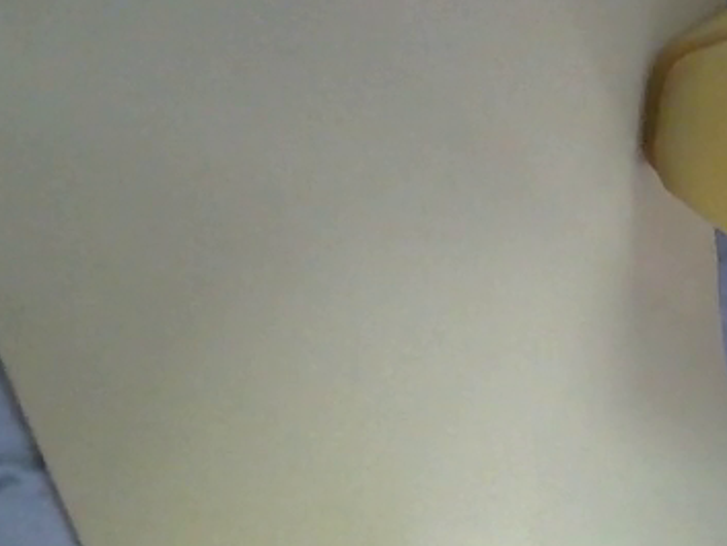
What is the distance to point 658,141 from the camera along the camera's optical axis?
99mm

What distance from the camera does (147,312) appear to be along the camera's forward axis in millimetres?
59

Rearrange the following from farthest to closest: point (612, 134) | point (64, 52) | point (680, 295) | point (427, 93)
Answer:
point (680, 295) > point (612, 134) > point (427, 93) > point (64, 52)

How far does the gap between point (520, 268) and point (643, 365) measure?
0.040m

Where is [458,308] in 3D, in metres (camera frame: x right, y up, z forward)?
(0.010, -0.004, 0.084)

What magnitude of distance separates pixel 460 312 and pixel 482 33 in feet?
0.089

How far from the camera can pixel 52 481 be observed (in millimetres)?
56

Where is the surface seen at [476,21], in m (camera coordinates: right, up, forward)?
(0.010, 0.023, 0.075)

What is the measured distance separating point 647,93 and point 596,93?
0.012 meters

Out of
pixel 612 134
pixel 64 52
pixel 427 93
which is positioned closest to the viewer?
pixel 64 52

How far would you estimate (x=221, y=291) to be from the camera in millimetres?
63

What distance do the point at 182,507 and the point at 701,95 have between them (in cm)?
7.1

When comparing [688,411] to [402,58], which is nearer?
[402,58]

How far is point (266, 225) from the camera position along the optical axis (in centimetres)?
6.4

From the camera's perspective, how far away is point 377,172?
71 millimetres

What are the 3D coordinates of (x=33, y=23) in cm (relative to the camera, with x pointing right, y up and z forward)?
(-1.9, 1.4, 4.9)

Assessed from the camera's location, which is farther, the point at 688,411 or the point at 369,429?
the point at 688,411

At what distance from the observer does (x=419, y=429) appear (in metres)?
0.084

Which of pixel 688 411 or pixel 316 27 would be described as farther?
pixel 688 411

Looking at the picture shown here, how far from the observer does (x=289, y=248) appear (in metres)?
0.066

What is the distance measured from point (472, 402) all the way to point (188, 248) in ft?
0.137

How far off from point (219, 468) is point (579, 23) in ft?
0.190

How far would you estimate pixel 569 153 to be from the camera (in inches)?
3.57
